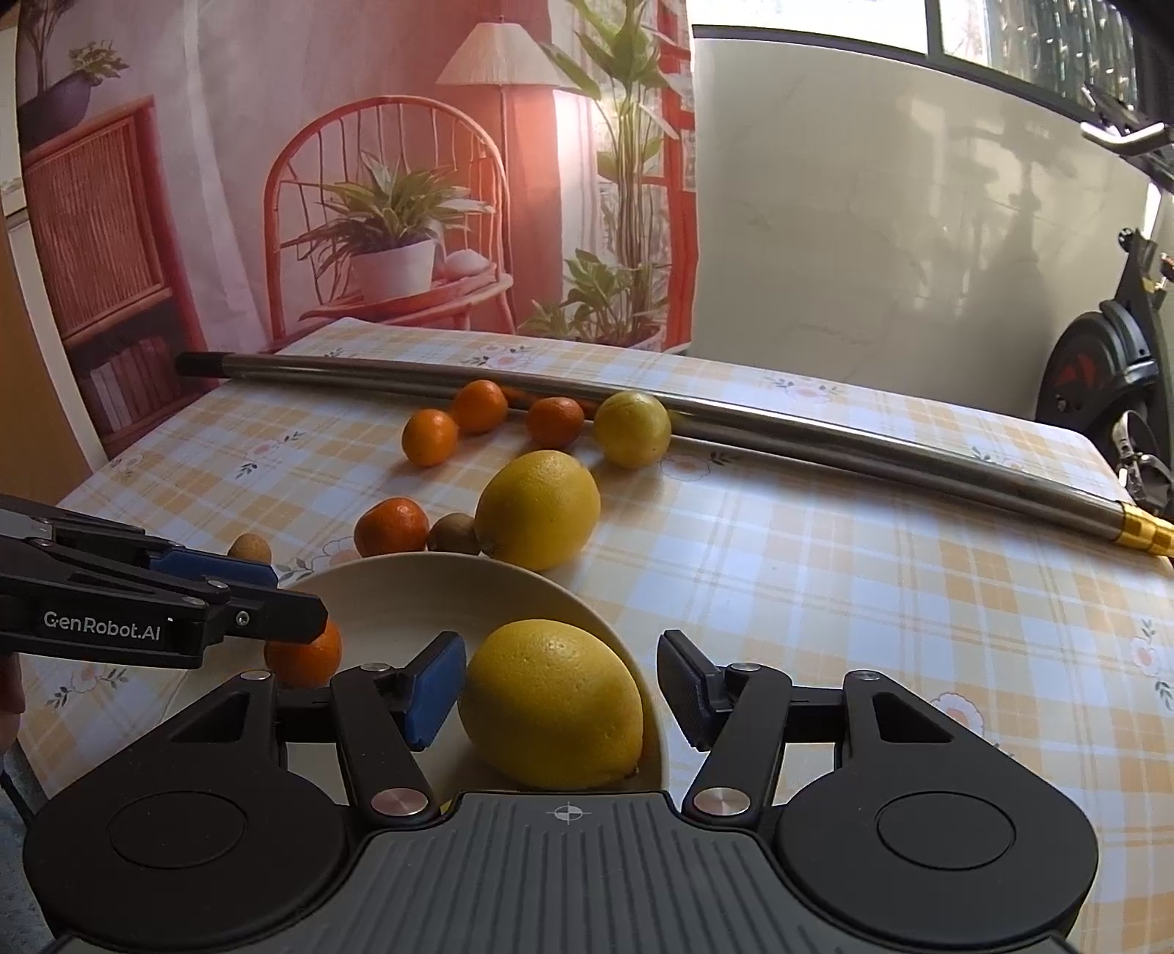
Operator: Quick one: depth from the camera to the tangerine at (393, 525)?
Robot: 10 inches
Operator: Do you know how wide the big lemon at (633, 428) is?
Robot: 2 inches
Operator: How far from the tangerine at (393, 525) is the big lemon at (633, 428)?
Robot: 6 inches
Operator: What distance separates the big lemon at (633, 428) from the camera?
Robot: 12 inches
